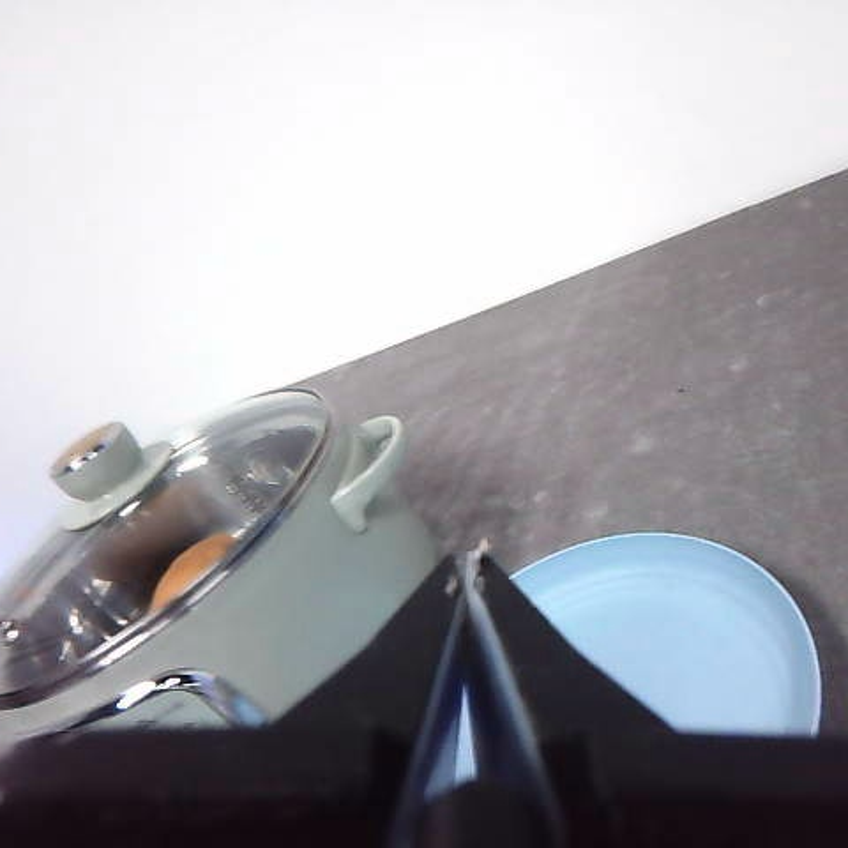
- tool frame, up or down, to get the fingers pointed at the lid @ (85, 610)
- down
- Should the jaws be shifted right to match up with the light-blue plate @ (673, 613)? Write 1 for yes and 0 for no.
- 1
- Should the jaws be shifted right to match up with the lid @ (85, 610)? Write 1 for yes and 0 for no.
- 0
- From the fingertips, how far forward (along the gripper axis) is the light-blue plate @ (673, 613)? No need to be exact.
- 21cm
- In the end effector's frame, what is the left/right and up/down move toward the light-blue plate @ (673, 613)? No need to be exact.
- 10cm to the right, then 15cm down
